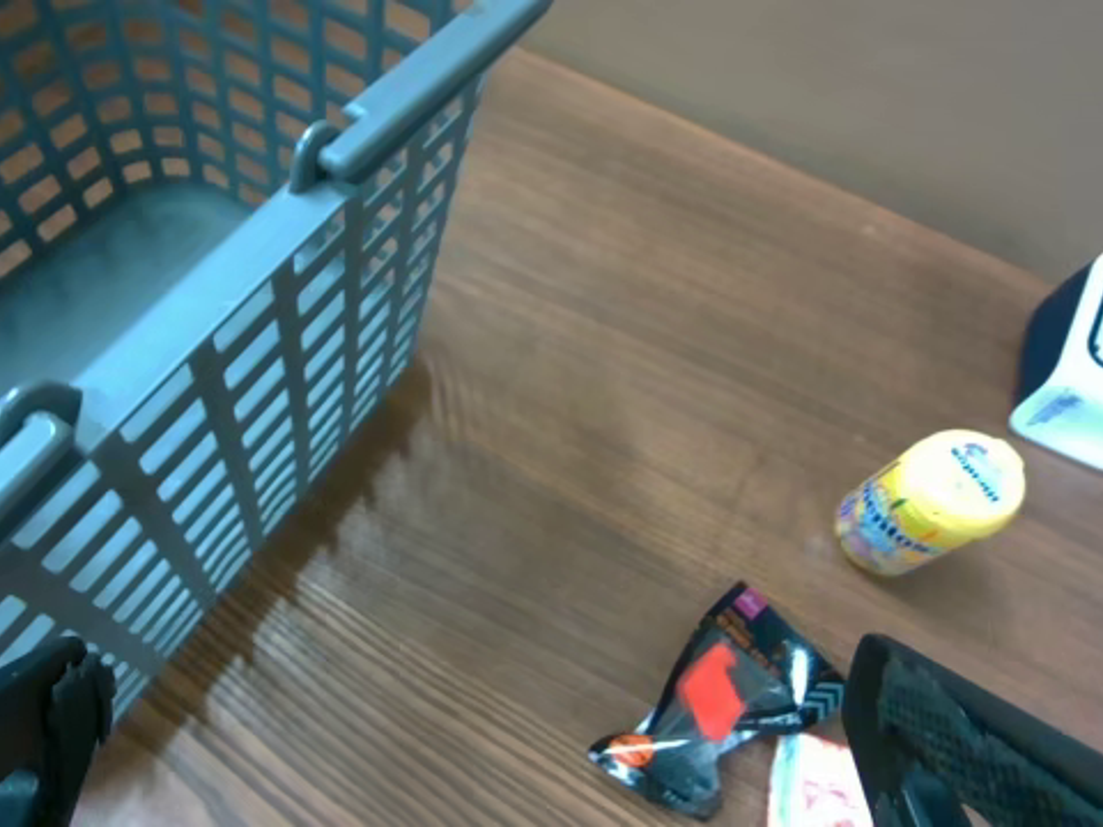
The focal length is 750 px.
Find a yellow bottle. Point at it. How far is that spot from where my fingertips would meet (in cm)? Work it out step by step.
Where the fingertips would meet: pixel (467, 679), depth ~ 9.5 cm
Yellow bottle: pixel (945, 495), depth ~ 38.5 cm
Forward = object depth - fingertip depth = 38.5 - 9.5 = 29.0 cm
Right of the fingertips ~ 24.6 cm
Down from the fingertips ~ 0.8 cm
Total distance = sqrt(forward**2 + right**2 + down**2) = sqrt(29.0**2 + 24.6**2 + 0.8**2) = 38.0 cm
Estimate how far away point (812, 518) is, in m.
0.474
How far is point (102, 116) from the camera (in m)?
0.450
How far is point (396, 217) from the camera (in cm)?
28.3
